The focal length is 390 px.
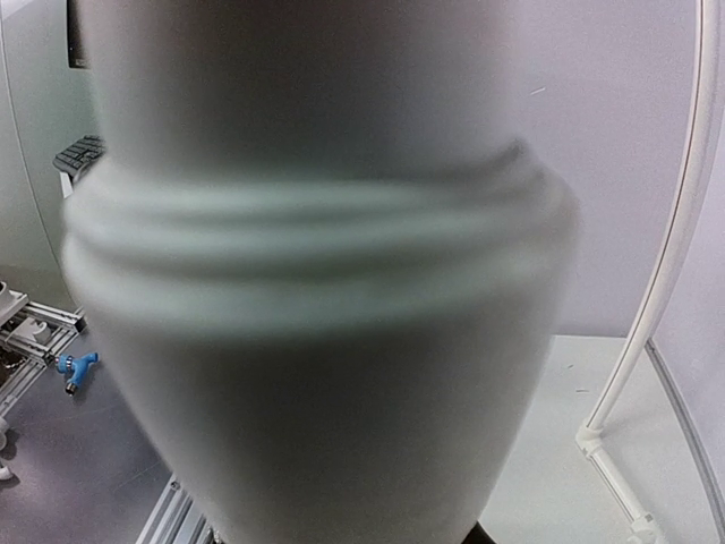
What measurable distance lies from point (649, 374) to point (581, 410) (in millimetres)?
208

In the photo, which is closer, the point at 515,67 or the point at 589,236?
the point at 515,67

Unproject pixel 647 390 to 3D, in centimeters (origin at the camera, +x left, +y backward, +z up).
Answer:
(-55.0, -56.9, -22.0)

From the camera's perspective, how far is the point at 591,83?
0.50m

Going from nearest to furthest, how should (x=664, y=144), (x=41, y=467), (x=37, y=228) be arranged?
(x=41, y=467) → (x=664, y=144) → (x=37, y=228)

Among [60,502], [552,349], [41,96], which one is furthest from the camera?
[41,96]

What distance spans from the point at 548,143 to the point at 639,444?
1.708 ft

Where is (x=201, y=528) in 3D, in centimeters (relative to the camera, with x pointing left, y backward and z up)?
(19.4, -39.6, -32.3)

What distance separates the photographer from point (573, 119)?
54.0 centimetres

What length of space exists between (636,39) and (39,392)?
49.01 inches

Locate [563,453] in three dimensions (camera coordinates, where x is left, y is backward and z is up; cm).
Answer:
(-31.3, -48.5, -27.1)

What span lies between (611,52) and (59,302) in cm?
227.2

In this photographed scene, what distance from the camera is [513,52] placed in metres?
0.51

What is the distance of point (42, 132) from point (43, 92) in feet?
0.55

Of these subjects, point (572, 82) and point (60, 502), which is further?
point (572, 82)

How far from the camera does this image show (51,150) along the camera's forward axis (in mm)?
1178

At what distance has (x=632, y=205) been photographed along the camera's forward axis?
585 millimetres

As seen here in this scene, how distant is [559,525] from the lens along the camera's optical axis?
38.7 centimetres

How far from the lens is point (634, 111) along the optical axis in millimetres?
503

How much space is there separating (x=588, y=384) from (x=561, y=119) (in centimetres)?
46.5

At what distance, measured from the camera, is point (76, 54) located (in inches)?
17.87

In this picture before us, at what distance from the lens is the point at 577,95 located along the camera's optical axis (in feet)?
1.70

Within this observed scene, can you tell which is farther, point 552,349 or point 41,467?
point 552,349
